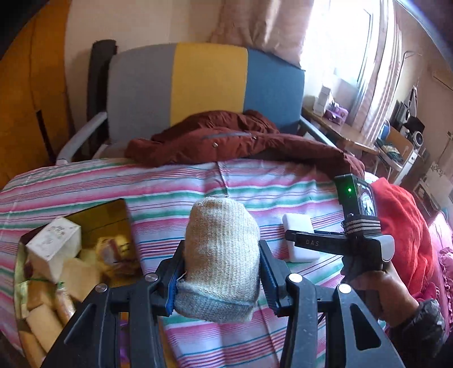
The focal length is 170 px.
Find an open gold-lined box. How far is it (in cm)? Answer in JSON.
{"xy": [113, 209], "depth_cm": 25.3}
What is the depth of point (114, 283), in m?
0.197
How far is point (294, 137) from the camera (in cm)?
44.5
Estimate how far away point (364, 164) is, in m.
1.104
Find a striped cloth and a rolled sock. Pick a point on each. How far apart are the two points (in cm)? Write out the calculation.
Striped cloth: at (255, 184), depth ≈ 39.6 cm
Rolled sock: at (222, 255), depth ≈ 9.3 cm
Difference across the image ≈ 9.8 cm
Depth difference = 39.6 − 9.3 = 30.3 cm
Straight-line distance = √(difference across the image² + depth difference²) = √(9.8² + 30.3²) = 31.8 cm
